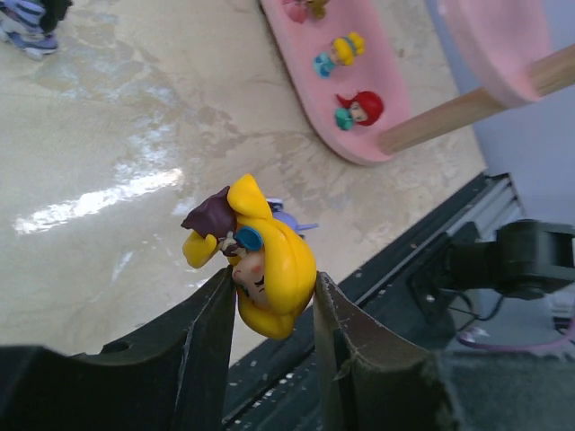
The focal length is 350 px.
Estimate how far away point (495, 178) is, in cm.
67.4
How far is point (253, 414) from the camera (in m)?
0.30
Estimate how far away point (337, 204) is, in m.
0.41
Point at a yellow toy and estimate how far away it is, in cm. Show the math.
Pixel: (274, 271)
Opposite edges: (205, 201), (298, 315)
Apparent size = √((298 - 205)² + (315 - 201)²) = 147 px
Real size ≈ 5.4 cm
Distance = focal length × real size / apparent size = 350 × 5.4 / 147 = 12.9 cm
